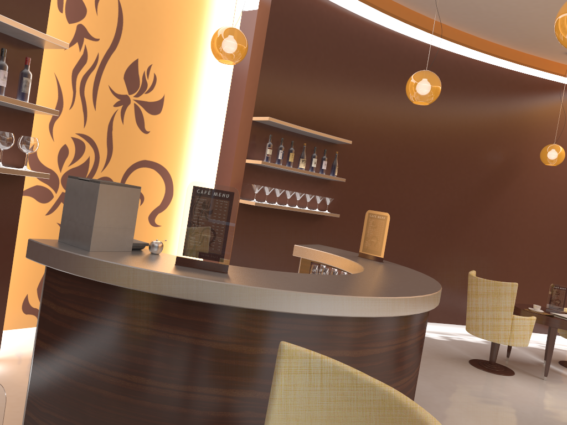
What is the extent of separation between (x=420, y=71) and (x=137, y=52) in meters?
2.69

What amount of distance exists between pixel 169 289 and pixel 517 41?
6123 mm

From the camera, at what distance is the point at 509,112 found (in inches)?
275

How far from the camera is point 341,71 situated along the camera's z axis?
229 inches

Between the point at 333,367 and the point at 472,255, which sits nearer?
the point at 333,367

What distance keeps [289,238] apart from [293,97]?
159 cm

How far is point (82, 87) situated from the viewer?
4.42 metres

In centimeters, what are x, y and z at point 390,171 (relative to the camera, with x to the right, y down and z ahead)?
(139, -54, 639)

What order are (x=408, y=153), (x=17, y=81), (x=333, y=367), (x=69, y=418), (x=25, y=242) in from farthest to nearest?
(x=408, y=153)
(x=25, y=242)
(x=17, y=81)
(x=69, y=418)
(x=333, y=367)

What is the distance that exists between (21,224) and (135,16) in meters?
2.22

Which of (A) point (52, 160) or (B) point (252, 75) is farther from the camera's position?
(B) point (252, 75)

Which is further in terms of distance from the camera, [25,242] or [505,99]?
[505,99]

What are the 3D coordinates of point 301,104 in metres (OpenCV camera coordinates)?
(0.20, -1.21, 5.53)

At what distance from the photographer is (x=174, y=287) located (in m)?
2.12

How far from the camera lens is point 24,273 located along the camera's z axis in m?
4.25

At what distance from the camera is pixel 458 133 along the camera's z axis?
6.77 m

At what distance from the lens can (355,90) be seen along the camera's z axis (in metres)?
5.98

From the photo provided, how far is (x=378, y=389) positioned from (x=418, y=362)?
63.7 inches

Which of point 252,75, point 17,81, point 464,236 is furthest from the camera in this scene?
point 464,236

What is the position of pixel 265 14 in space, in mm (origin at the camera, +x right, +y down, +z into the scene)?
(-187, -2066, 5111)

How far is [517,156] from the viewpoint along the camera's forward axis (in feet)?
23.2

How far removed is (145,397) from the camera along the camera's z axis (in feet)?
7.21

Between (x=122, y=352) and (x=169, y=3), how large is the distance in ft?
12.9
